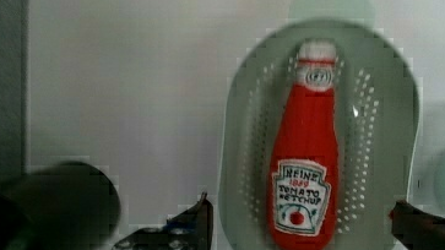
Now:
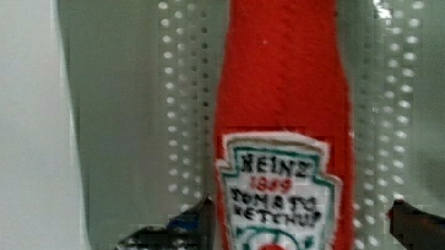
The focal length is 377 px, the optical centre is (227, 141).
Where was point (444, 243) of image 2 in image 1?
on the gripper
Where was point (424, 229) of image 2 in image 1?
on the gripper
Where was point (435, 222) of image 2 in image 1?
on the gripper
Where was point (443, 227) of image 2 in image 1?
on the gripper
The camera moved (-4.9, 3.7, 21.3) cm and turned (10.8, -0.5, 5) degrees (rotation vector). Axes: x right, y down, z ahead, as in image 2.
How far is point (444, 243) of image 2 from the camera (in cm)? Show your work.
In image 1: it moves with the camera, so can't triangulate
Estimated depth ~ 13.2 cm
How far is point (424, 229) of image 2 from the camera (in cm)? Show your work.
In image 1: it moves with the camera, so can't triangulate
Estimated depth ~ 14.4 cm
